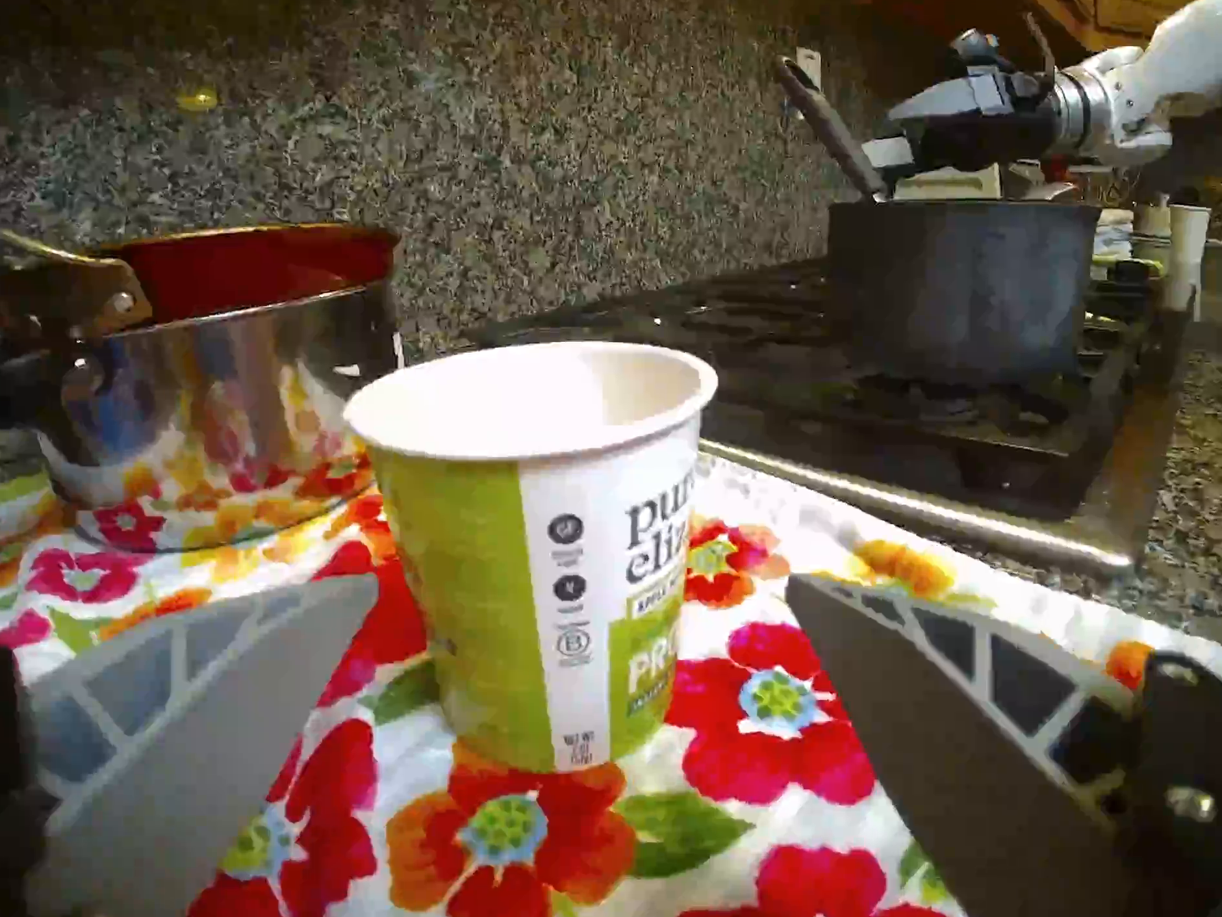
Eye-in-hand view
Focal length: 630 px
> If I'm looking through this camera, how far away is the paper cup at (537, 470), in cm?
About 11.8 cm
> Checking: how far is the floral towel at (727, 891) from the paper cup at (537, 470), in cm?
About 9.5 cm
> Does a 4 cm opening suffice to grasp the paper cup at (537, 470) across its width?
No
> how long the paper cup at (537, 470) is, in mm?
About 114 mm
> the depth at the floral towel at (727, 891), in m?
About 0.118 m
